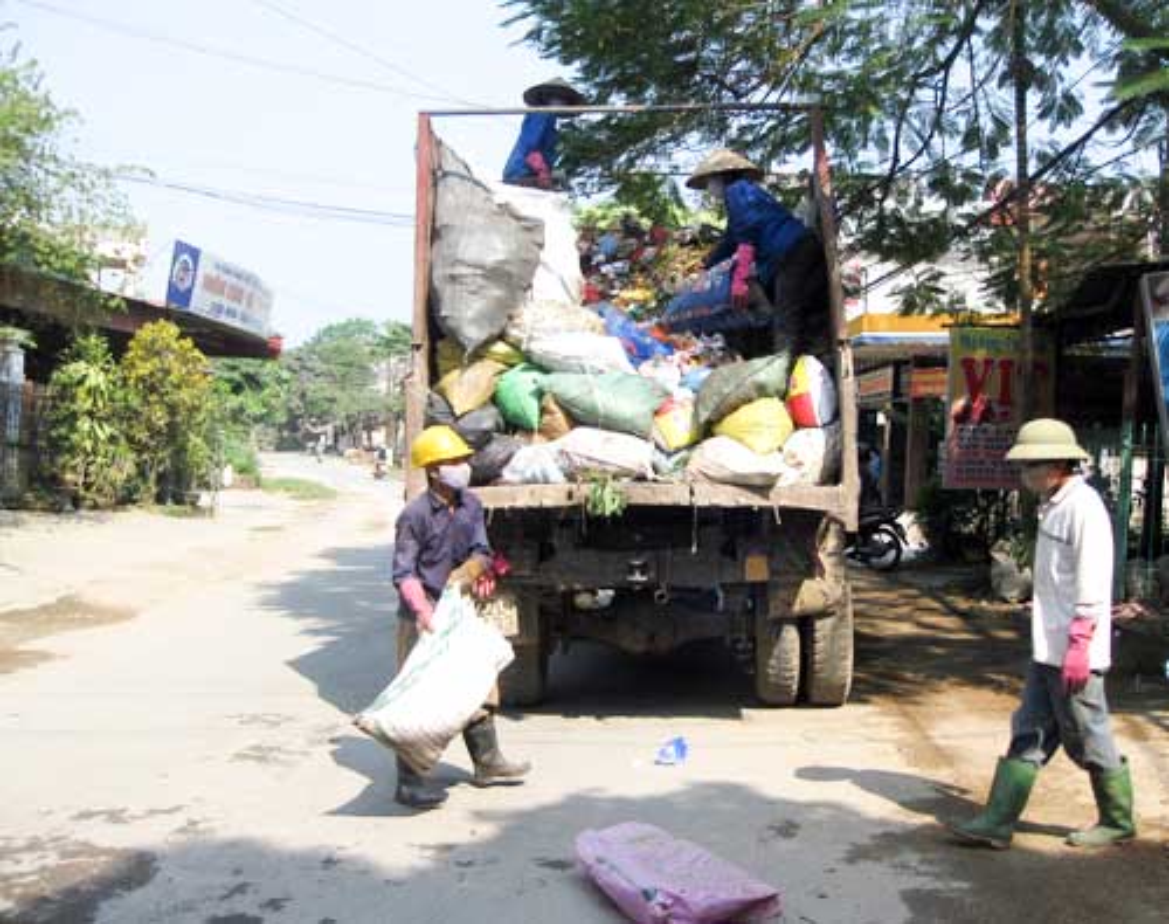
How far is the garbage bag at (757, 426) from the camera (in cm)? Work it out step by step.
Edges: (712, 427), (794, 427)
Real size ≈ 41.0 cm
Size in pixels = 794 − 712 = 82 px
Focal length ≈ 1210 px
Depth = focal length × real size ÷ size in pixels = 1210 × 41.0 ÷ 82 = 605.0 cm
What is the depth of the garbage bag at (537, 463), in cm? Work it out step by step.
Edges: (500, 478), (566, 477)
Real size ≈ 32.4 cm
Size in pixels = √((566 − 500)² + (478 − 477)²) = 66 px
Depth = focal length × real size ÷ size in pixels = 1210 × 32.4 ÷ 66 = 594.0 cm
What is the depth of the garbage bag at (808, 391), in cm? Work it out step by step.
Edges: (811, 355), (811, 428)
Real size ≈ 37.2 cm
Size in pixels = 428 − 355 = 73 px
Depth = focal length × real size ÷ size in pixels = 1210 × 37.2 ÷ 73 = 616.6 cm
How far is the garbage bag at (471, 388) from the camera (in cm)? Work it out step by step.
Edges: (443, 397), (506, 366)
Real size ≈ 37.6 cm
Size in pixels = √((506 − 443)² + (397 − 366)²) = 70 px
Depth = focal length × real size ÷ size in pixels = 1210 × 37.6 ÷ 70 = 649.9 cm
